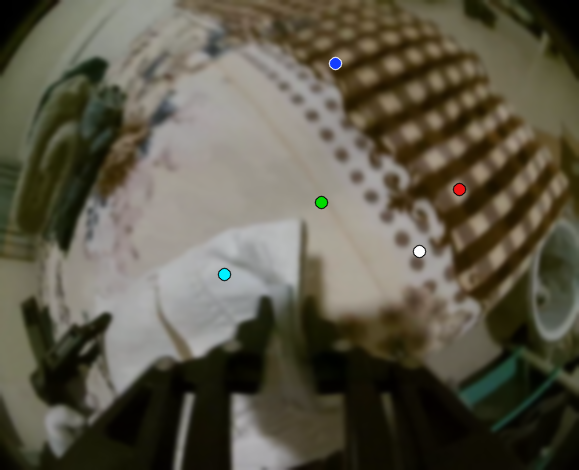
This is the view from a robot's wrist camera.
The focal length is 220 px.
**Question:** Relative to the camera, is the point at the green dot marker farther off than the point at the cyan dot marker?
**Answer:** yes

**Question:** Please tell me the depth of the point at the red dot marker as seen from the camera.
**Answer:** 136 mm

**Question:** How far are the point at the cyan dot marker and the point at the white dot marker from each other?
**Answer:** 142 mm

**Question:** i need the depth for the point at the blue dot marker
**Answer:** 170 mm

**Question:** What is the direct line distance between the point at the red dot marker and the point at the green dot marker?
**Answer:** 117 mm

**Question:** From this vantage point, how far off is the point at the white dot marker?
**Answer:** 150 mm

